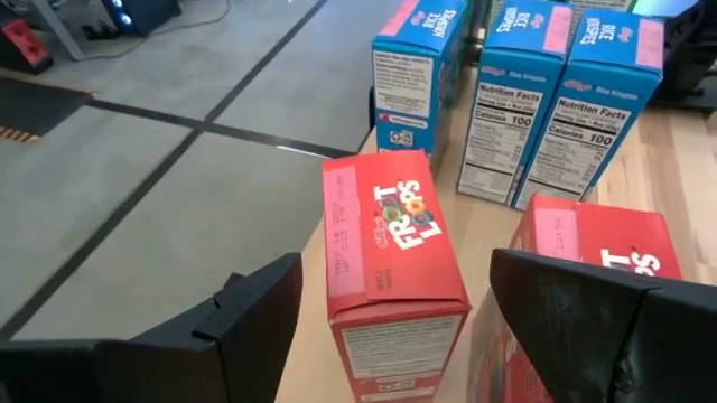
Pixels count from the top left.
[request] Which direction, left or right, aligns the end effector with the red box @ <611, 236>?
[reply] right
[request] is the blue cereal box @ <523, 56> more right than the gripper fingers
[reply] yes
[request] Would the blue cereal box @ <523, 56> remain out ahead of the end effector after it moves 5 centimetres forward?
[reply] yes
[request] In the robot's wrist image, does the tool tip move up or down to aim at the blue cereal box @ <523, 56>?
[reply] up
[request] how far in front of the tool tip is the red box @ <611, 236>, along the approach
[reply] about 1.0 centimetres
